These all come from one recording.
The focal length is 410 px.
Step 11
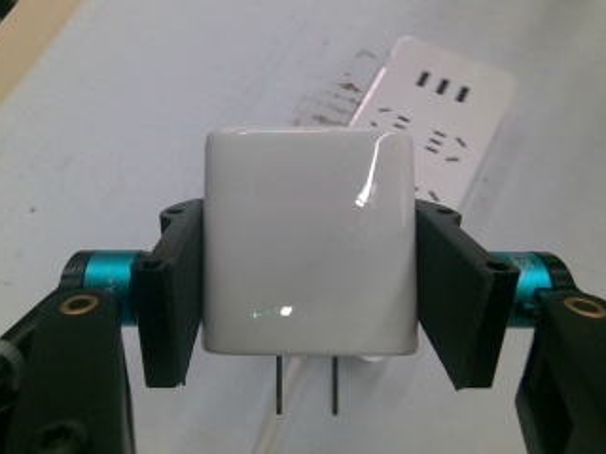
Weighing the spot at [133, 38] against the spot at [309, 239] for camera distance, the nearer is the spot at [309, 239].
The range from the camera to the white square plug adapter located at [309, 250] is 9 centimetres.
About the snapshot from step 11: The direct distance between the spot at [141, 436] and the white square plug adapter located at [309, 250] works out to 23 centimetres.
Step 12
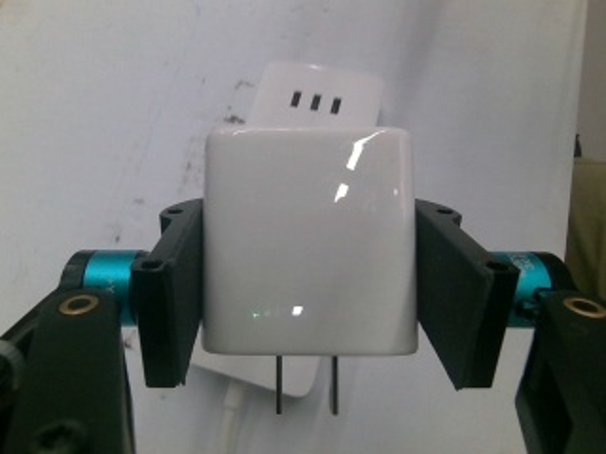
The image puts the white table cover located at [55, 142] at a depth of 32 centimetres.
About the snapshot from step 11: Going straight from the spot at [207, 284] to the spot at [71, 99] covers 33 centimetres.
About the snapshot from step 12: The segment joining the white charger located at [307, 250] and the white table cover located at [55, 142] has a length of 32 centimetres.
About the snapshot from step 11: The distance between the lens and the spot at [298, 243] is 9 centimetres.
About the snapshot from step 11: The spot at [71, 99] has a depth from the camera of 34 centimetres.
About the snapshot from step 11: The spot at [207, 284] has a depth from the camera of 9 centimetres.
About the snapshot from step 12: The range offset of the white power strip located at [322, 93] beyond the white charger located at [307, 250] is 20 centimetres.
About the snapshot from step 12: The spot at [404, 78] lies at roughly 33 centimetres from the camera.
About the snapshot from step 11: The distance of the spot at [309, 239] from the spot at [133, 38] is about 35 centimetres.
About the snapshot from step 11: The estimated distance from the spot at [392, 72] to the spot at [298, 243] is 24 centimetres.
